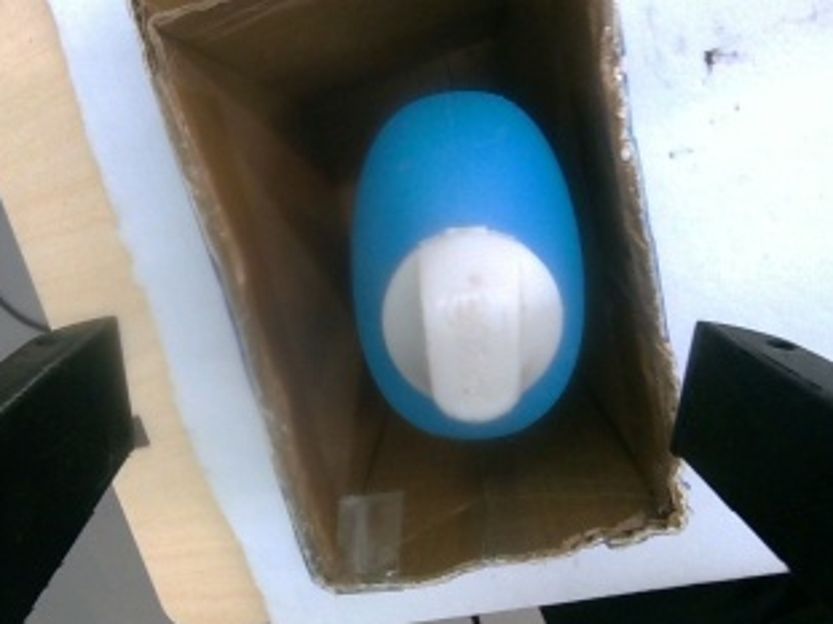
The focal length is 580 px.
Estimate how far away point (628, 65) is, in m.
0.261
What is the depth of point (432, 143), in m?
0.132
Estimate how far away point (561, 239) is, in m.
0.128
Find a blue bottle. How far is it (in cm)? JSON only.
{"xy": [467, 261], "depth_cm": 10.3}
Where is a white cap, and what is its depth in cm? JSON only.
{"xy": [470, 303], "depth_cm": 10.1}
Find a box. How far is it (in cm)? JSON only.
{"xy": [285, 73], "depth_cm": 20.5}
